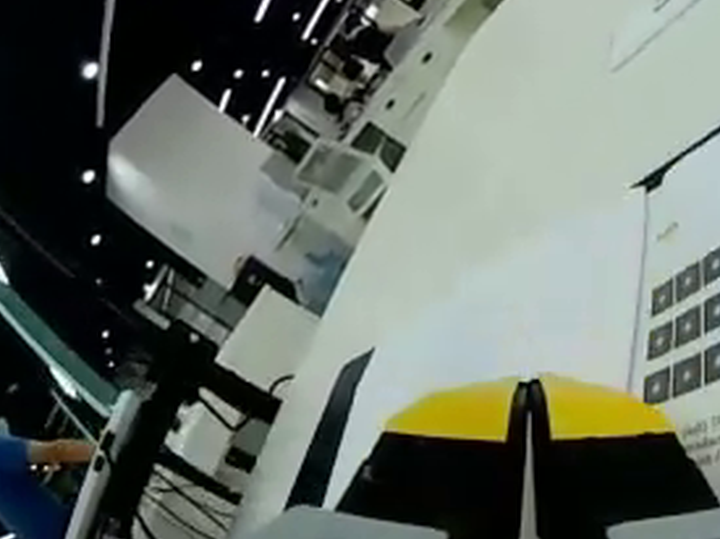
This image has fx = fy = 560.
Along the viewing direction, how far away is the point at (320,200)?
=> 3504 millimeters
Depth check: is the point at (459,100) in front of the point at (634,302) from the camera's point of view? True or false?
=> false
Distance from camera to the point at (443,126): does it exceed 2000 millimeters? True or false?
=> false
